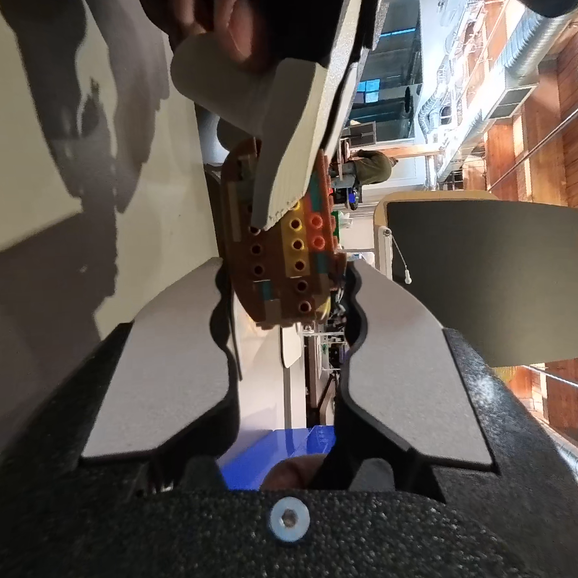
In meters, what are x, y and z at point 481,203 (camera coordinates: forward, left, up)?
(0.592, -0.341, 0.151)

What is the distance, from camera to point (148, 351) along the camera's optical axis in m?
0.08

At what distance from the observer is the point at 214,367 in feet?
0.26

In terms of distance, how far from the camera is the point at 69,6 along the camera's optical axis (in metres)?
0.14

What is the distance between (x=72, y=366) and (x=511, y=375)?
25.97 inches

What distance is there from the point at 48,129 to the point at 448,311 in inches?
23.03

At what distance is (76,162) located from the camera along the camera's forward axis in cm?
14.0

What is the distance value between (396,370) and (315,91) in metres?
0.09

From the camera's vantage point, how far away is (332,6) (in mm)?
98

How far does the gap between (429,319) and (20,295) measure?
0.436 ft

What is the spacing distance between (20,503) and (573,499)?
0.300 ft

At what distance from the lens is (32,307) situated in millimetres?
120

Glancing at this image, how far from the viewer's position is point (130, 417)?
6.8cm

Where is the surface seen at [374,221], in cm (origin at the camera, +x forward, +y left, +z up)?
(57.9, -14.8, 11.7)

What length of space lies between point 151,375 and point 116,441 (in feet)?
0.05

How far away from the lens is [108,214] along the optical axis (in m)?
0.16

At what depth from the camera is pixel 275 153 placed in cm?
11.3

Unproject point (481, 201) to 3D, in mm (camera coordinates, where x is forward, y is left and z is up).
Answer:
(592, -341, 155)
